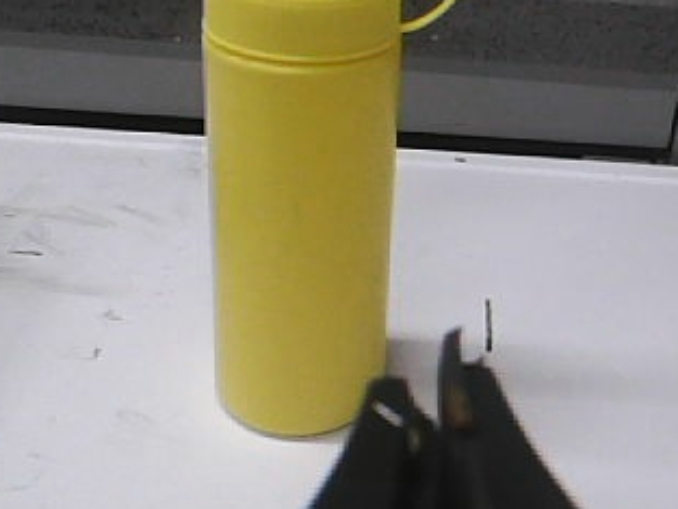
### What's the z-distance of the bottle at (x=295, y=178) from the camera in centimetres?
I'd estimate 33.0 centimetres.

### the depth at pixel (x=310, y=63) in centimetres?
Estimated at 31.0 centimetres.

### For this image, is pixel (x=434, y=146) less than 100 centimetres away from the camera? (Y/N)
Y

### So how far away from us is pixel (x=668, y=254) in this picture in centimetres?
I'd say 50.3 centimetres.

